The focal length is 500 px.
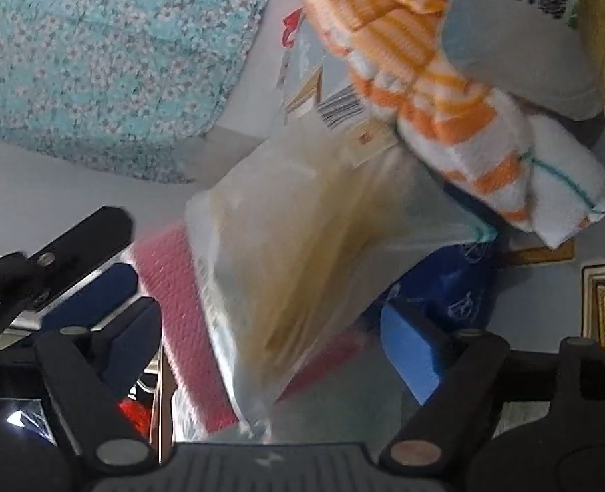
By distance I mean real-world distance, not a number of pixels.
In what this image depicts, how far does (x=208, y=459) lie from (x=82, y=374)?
0.03 metres

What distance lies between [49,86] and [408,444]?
2.00 m

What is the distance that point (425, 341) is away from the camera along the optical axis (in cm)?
10.2

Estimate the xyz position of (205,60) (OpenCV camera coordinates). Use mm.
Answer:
(-336, -651, 1655)

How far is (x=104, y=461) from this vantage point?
58 millimetres

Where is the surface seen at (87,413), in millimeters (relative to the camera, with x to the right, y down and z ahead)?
(-32, 26, 68)

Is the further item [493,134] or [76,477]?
[493,134]

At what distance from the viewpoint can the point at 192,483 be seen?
2.22 inches

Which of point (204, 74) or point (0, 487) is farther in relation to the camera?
point (204, 74)

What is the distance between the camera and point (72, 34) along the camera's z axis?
1561 millimetres

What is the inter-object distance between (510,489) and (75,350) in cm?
7.7

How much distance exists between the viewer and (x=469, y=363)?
0.284ft

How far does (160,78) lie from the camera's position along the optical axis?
1.69 metres

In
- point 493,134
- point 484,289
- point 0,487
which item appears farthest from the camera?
point 484,289

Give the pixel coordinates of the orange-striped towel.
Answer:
[422, 78]

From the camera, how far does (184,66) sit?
1667 millimetres

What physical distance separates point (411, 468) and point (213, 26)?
1728 mm

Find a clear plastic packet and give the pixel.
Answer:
[296,251]

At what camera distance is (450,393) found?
77 millimetres
